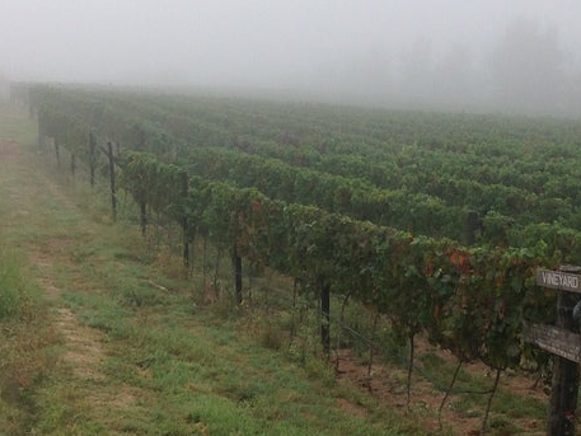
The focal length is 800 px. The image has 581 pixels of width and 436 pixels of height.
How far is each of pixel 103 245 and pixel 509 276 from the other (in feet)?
45.9

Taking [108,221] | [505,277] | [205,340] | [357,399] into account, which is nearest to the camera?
[505,277]

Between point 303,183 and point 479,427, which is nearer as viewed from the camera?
point 479,427

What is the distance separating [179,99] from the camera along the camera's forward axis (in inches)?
2615

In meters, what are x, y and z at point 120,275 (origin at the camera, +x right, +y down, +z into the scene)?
(-3.79, 1.25, 18.35)

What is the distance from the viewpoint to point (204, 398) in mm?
11265

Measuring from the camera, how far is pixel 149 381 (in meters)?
12.0

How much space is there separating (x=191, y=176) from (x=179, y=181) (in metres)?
0.96

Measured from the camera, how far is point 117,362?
1267 centimetres

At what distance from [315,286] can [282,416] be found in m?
3.67

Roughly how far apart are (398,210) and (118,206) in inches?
500

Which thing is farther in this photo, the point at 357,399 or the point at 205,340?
the point at 205,340

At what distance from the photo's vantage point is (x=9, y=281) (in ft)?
50.7

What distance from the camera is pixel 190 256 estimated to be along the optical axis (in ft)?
66.1

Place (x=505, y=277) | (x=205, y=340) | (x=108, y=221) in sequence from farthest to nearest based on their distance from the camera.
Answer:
1. (x=108, y=221)
2. (x=205, y=340)
3. (x=505, y=277)

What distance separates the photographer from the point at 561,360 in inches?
322

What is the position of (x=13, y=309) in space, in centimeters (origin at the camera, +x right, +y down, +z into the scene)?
(-486, 158, 1456)

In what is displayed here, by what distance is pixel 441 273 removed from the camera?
10479 millimetres

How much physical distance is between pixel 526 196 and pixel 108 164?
1673cm

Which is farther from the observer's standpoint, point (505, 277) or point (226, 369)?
point (226, 369)

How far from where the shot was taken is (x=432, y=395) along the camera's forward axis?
12.1 metres

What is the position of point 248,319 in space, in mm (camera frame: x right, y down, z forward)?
(-764, 1871, 15264)

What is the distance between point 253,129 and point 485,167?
19981mm
